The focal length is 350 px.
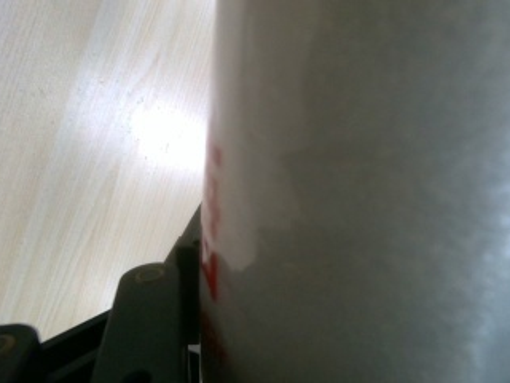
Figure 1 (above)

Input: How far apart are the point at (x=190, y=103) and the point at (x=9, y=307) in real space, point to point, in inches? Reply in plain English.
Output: Just about 9.4 inches.
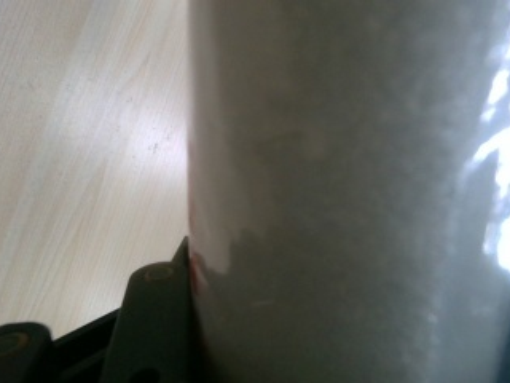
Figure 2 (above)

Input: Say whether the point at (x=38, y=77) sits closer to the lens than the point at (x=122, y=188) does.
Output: yes
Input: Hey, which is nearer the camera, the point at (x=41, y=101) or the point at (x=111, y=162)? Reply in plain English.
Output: The point at (x=41, y=101), it seems.
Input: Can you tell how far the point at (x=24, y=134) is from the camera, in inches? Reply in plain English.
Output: Depth: 7.5 inches.
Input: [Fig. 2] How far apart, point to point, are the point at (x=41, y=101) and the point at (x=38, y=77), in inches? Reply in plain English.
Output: roughly 0.5 inches
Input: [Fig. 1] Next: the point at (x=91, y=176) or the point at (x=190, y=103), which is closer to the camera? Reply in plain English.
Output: The point at (x=91, y=176) is closer.
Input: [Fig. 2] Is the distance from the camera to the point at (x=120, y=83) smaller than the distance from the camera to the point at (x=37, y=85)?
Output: no
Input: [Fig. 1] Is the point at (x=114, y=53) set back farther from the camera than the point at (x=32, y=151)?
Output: yes
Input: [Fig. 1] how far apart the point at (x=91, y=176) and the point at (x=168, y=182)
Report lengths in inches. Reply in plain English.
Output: Just about 5.2 inches.
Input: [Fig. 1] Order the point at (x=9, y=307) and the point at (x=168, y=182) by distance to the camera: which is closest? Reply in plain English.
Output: The closer one is the point at (x=9, y=307).
